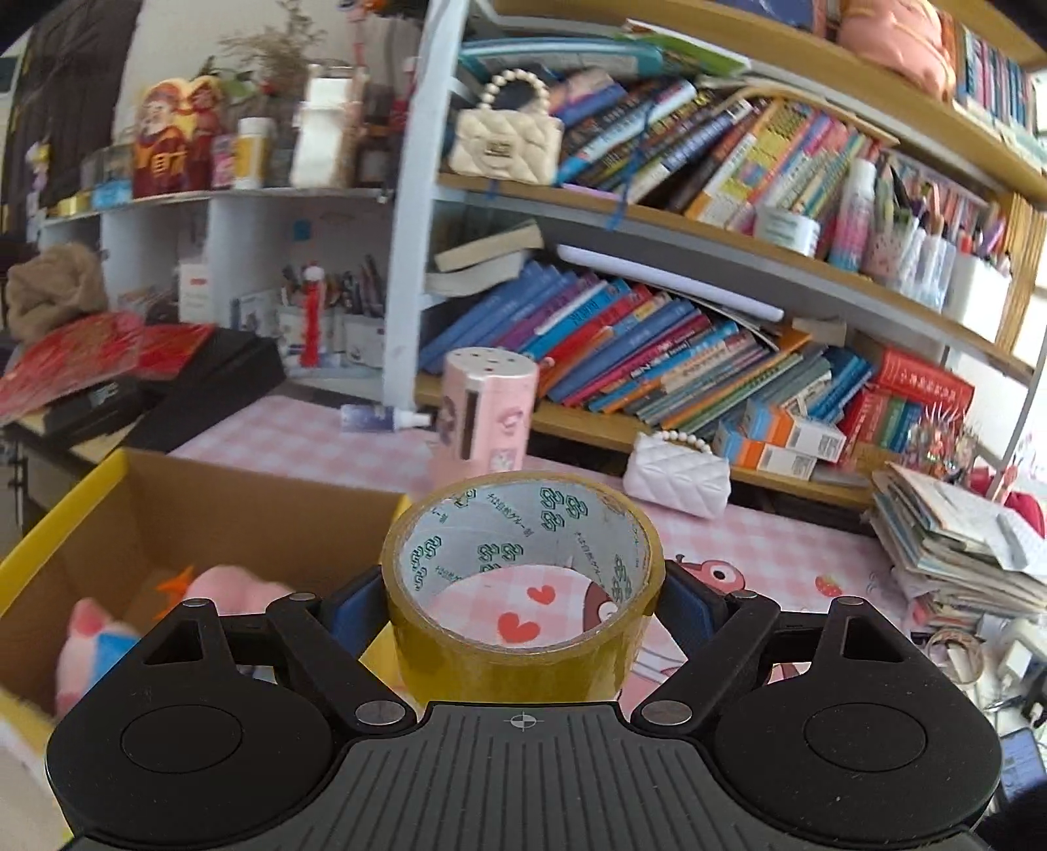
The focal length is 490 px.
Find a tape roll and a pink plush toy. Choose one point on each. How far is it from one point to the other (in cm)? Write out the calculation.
Tape roll: at (481, 524), depth ≈ 16.0 cm
Pink plush toy: at (237, 592), depth ≈ 22.3 cm
Offset in the image plane ≈ 15.0 cm
Depth offset = 22.3 - 16.0 = 6.3 cm
Total distance = sqrt(offset in the image plane^2 + depth offset^2) = sqrt(15.0^2 + 6.3^2) = 16.3 cm
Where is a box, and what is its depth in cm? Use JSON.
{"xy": [769, 423], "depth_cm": 57.0}
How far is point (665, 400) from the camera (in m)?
0.646
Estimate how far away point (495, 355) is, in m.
0.430
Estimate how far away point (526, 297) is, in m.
0.620
